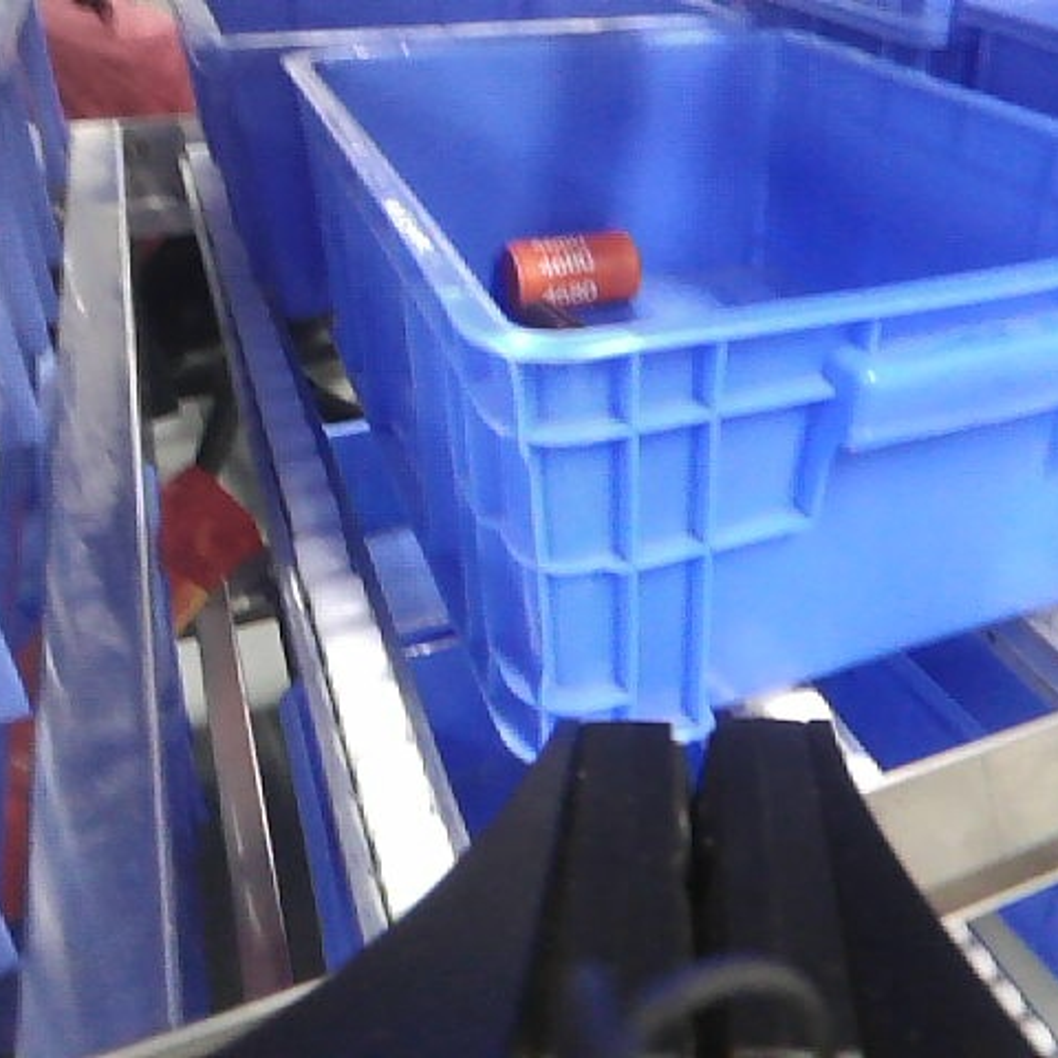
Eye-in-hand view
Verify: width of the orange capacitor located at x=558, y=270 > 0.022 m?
yes
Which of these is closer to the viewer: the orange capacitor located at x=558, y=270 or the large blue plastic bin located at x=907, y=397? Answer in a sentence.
Of the two, the orange capacitor located at x=558, y=270 and the large blue plastic bin located at x=907, y=397, the one nearest the camera is the large blue plastic bin.
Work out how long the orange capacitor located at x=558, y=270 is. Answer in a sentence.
At full length, the orange capacitor located at x=558, y=270 measures close to 0.086 m.
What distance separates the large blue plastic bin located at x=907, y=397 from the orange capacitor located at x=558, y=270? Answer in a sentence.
The large blue plastic bin located at x=907, y=397 and the orange capacitor located at x=558, y=270 sit about 0.372 m from each other.
